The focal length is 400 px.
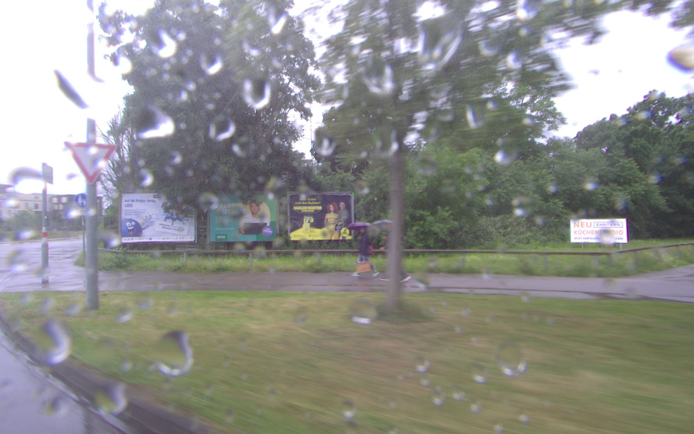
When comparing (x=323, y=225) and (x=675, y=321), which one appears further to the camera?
(x=323, y=225)

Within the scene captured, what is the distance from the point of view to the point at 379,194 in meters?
23.0

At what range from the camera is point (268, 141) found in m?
22.1

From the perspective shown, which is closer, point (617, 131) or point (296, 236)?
point (296, 236)

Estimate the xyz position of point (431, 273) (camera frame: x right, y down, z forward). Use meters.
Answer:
(2.80, 1.80, 13.35)

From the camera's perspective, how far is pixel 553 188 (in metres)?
35.1

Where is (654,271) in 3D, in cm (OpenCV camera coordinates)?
(1057, 181, 1397)

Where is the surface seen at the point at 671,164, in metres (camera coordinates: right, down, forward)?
(35.05, -5.42, 44.05)

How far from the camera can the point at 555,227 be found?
3016 cm

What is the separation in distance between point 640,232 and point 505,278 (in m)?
34.2

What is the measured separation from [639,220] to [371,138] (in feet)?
136

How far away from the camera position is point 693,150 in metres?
42.5

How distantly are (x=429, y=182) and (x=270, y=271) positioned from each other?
450 inches

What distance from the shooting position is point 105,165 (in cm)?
745

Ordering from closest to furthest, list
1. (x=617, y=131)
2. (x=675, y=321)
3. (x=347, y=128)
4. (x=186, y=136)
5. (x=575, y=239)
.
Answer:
1. (x=347, y=128)
2. (x=675, y=321)
3. (x=186, y=136)
4. (x=575, y=239)
5. (x=617, y=131)

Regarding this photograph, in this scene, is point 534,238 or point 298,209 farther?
point 534,238

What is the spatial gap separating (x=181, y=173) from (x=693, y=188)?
1951 inches

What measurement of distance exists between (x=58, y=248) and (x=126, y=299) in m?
2.22

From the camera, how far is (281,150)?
21.6 m

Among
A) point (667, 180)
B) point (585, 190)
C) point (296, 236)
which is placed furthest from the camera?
point (667, 180)

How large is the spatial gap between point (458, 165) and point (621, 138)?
87.8ft

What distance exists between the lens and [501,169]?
31.4 meters

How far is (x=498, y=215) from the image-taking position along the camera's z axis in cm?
3097
